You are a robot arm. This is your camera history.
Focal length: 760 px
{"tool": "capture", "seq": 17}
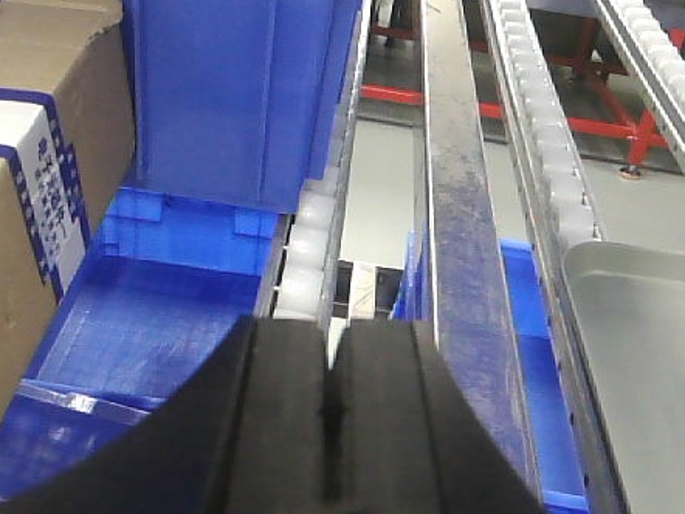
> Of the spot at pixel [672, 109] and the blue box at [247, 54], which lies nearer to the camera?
blue box at [247, 54]
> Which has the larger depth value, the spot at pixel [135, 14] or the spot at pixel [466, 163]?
spot at pixel [466, 163]
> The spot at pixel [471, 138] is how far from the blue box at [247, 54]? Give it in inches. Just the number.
7.6
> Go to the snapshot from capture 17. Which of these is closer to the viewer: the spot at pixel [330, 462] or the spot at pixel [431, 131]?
spot at pixel [330, 462]
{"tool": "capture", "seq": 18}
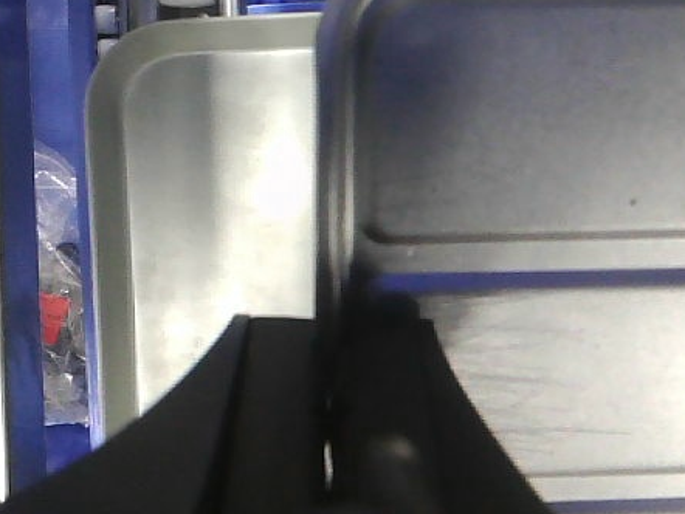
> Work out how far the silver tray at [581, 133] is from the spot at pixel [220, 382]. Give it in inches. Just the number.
2.6
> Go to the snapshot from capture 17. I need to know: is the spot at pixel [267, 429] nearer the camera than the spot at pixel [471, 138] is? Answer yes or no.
yes
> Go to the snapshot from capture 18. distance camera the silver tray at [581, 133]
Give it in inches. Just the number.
4.6
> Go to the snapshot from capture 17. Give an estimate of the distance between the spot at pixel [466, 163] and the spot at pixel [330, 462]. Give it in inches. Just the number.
17.0
